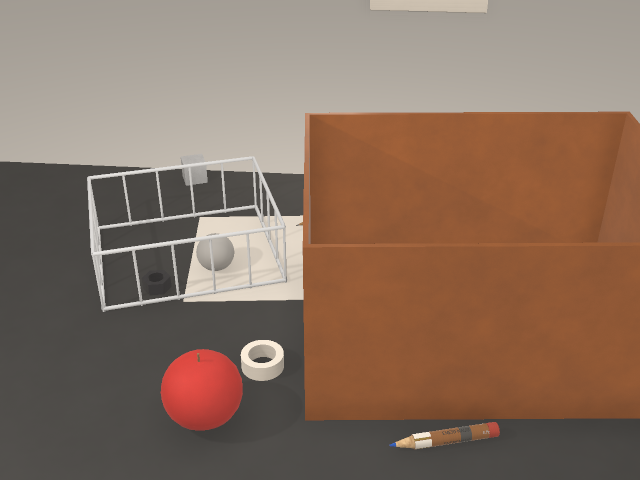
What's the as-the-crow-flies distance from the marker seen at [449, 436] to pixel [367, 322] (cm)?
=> ~15.1 centimeters
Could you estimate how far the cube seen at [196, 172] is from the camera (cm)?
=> ~126.0 centimeters
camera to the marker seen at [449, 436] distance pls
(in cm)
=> ~79.8 centimeters
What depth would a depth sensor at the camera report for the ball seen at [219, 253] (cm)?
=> ~103.4 centimeters
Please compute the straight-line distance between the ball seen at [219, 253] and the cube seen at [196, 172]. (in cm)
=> ~26.7 centimeters
